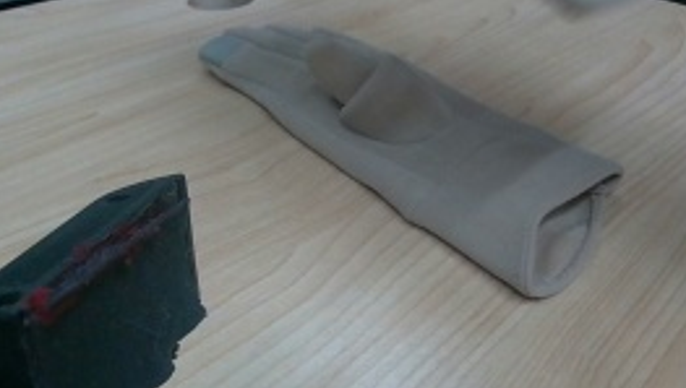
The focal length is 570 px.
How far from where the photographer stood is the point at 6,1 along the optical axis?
150.4 centimetres

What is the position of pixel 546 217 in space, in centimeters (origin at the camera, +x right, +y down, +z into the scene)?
(8.2, 0.9, 21.9)

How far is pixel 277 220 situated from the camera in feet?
0.756

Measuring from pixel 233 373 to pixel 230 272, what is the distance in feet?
0.141

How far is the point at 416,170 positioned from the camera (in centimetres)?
24.8

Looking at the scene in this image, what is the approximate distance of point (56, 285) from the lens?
65mm

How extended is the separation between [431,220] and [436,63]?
14.9 centimetres

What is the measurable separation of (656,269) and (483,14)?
0.260 meters

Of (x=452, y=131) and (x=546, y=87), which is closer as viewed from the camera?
(x=452, y=131)

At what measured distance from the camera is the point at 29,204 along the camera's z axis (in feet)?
0.811

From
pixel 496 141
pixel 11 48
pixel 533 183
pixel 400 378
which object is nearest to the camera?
pixel 400 378

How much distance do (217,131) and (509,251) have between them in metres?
0.157

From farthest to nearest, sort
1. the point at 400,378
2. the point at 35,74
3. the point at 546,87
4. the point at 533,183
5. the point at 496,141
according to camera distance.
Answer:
the point at 35,74
the point at 546,87
the point at 496,141
the point at 533,183
the point at 400,378

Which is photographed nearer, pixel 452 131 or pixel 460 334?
pixel 460 334

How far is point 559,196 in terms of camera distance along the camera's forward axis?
215 millimetres

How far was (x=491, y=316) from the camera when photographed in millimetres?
185

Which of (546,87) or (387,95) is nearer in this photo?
(387,95)

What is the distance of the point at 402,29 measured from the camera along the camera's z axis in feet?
1.254

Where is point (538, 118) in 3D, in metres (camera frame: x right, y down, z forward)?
(0.102, -0.039, 0.283)

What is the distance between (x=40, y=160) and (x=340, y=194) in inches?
5.50

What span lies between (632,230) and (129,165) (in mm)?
218

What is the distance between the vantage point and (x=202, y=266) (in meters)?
0.212

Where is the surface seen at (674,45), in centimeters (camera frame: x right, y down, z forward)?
(21.9, -9.9, 34.9)
